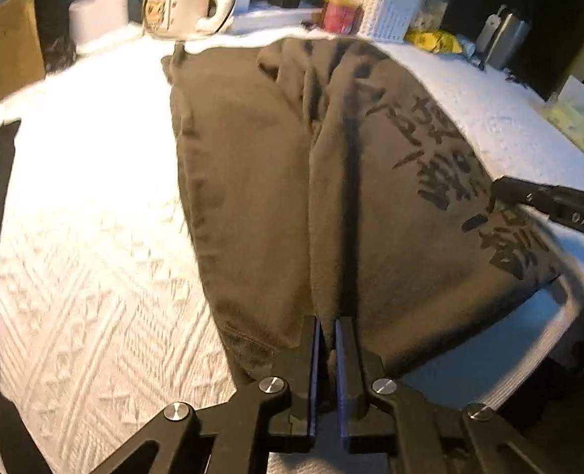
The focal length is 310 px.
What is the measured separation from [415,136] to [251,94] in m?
0.13

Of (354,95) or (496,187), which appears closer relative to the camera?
(496,187)

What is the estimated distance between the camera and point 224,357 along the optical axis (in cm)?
12.3

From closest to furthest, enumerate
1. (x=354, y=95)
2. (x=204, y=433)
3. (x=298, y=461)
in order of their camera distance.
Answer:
(x=204, y=433)
(x=298, y=461)
(x=354, y=95)

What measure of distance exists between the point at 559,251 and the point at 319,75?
0.27 meters

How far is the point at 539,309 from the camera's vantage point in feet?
0.53

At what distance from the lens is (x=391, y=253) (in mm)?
154

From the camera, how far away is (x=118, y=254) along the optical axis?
0.14 metres

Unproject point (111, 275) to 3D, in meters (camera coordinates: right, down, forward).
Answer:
(-0.095, 0.019, 0.138)

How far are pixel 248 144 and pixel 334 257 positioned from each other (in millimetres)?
96

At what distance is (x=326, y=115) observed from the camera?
0.669 feet

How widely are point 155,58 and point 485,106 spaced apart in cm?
43.0

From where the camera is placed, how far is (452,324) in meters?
0.14

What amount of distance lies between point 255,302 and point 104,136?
0.18 meters

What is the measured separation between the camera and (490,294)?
146 millimetres

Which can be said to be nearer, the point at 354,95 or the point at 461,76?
the point at 354,95

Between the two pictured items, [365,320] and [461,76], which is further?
[461,76]

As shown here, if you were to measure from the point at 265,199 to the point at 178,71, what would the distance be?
7.06 inches

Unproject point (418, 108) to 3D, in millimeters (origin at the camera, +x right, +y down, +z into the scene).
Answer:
(113, -120, 243)

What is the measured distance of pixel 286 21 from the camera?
37.5 centimetres

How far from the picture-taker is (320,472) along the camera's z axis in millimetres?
100

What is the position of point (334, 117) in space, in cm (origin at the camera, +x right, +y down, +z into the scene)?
(2.8, -8.4, 20.0)

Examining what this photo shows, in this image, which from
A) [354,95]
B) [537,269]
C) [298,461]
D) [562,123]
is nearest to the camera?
[298,461]
